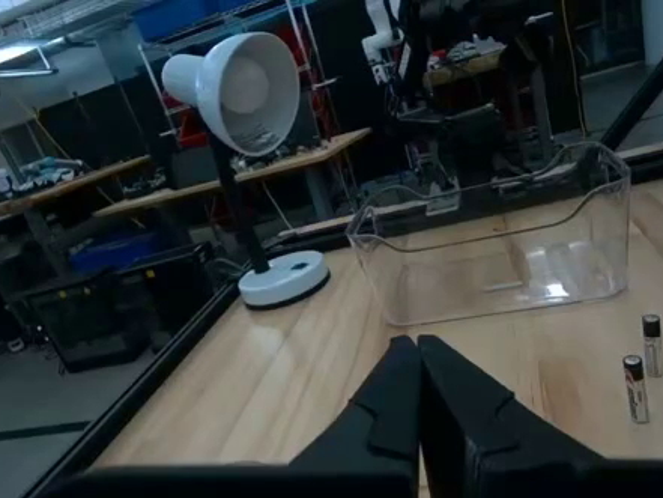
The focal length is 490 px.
Prompt: is the battery at 633,366 on the gripper's right side
(yes/no)
Response: Yes

Prompt: How far ahead along the tool axis is the battery at 633,366 from the TCP? No need to be exact.
Response: Around 15 cm

